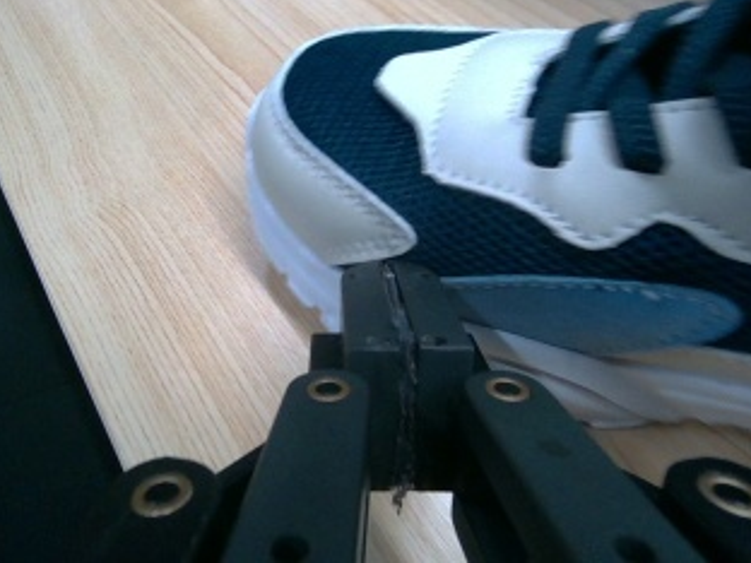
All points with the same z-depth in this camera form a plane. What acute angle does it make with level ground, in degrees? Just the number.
31
